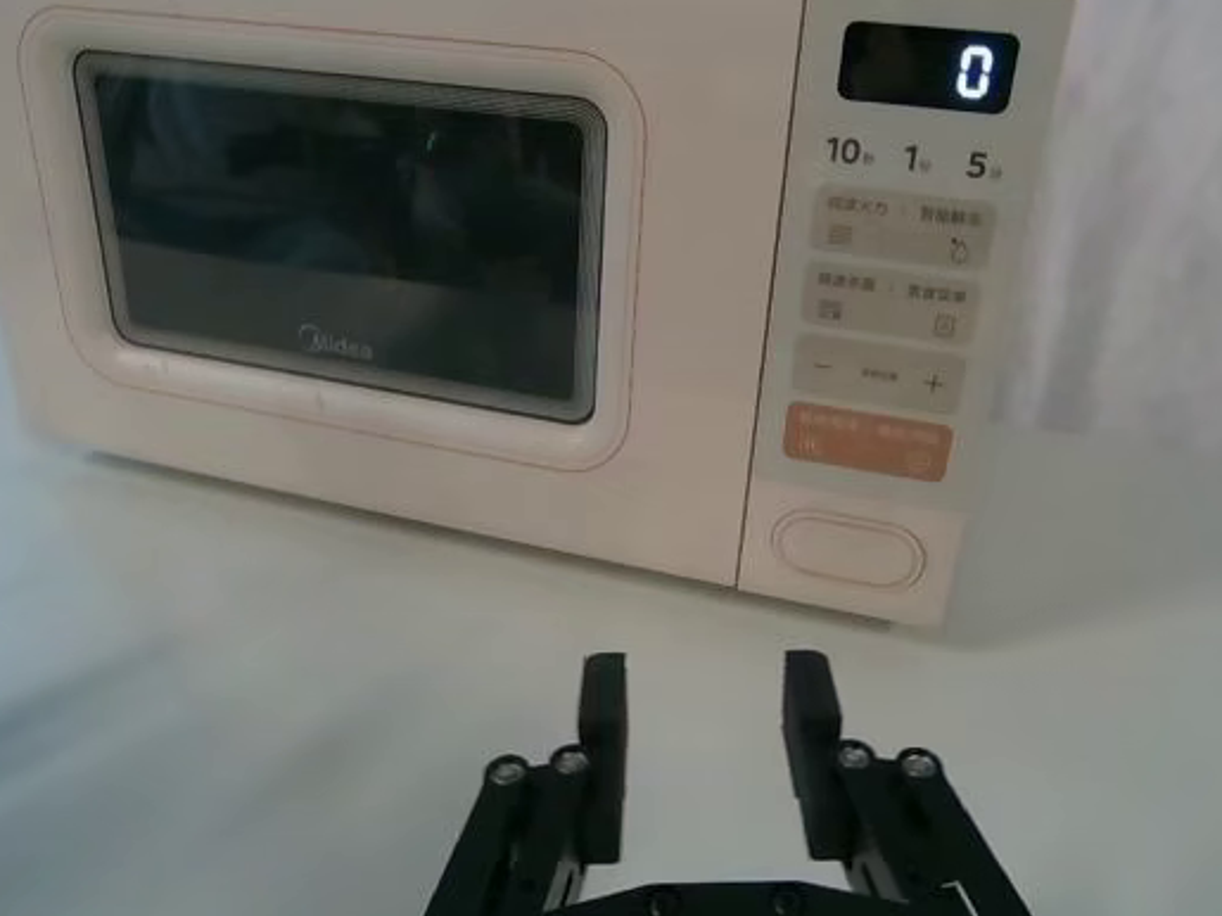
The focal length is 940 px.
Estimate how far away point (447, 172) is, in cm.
34.8
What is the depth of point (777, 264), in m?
0.32
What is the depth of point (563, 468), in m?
0.38
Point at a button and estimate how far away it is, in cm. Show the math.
Pixel: (850, 549)
Opposite edges: (771, 537), (923, 562)
Span in the image = sqrt((923 - 771)**2 + (562 - 537)**2) = 154 px
Physical span ~ 5.8 cm
Depth = focal length * physical span / span in the image = 940 * 5.8 / 154 = 35.4 cm
